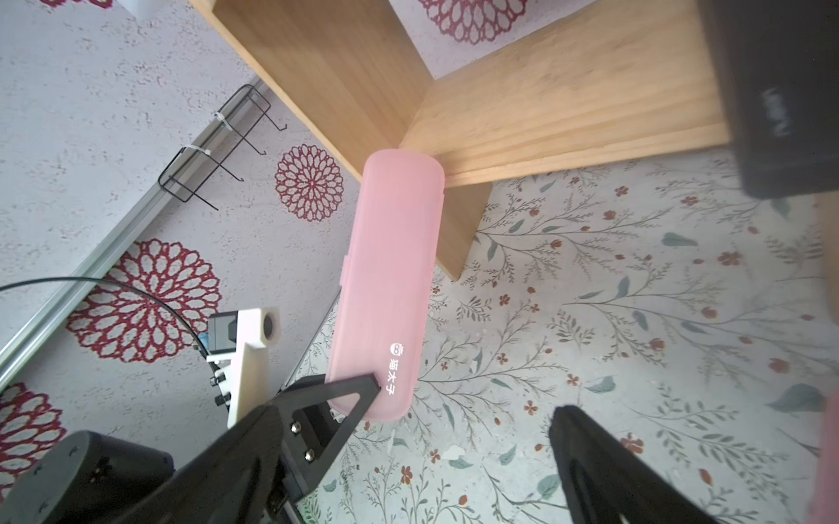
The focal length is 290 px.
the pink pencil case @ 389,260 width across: 82 mm
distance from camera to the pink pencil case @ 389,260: 262 mm
